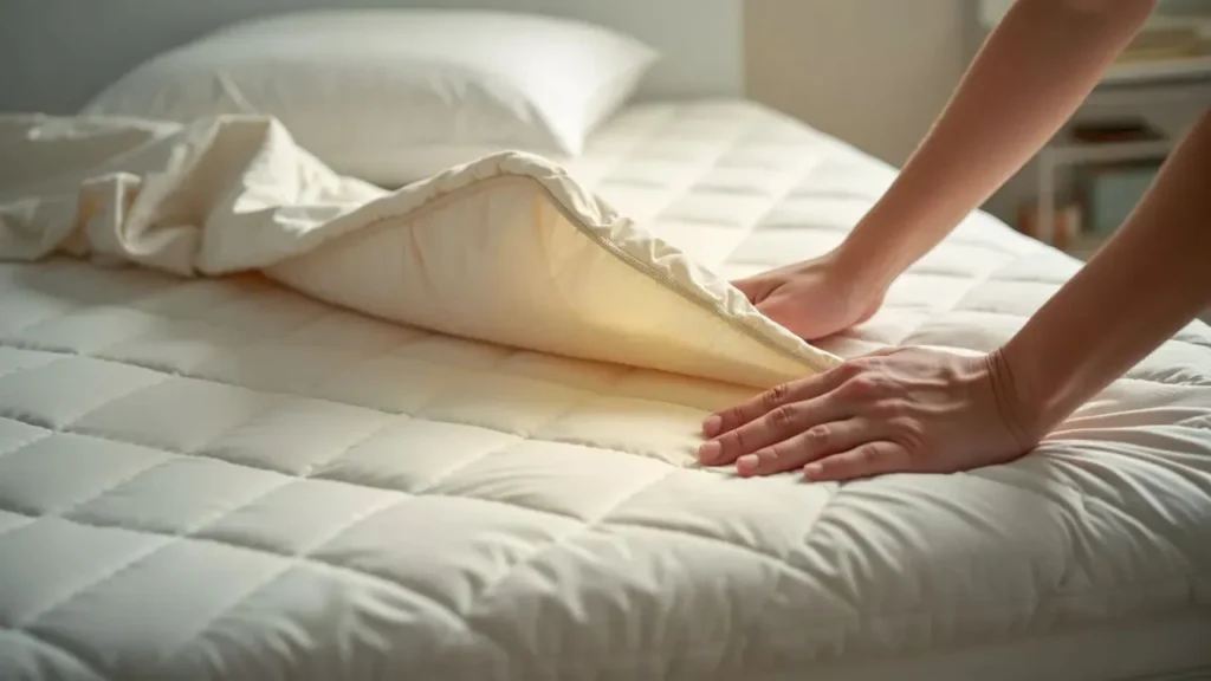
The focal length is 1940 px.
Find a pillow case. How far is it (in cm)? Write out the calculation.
Pixel: (396, 83)
Endpoints: (101, 92), (639, 83)
Span in pixels = sqrt((639 - 101)^2 + (92 - 83)^2) = 538 px
Physical span ≈ 62.0 cm
Depth = focal length * physical span / span in pixels = 1940 * 62.0 / 538 = 223.6 cm
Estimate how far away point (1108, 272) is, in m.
1.269
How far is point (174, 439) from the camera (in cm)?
140.6
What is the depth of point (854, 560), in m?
1.210
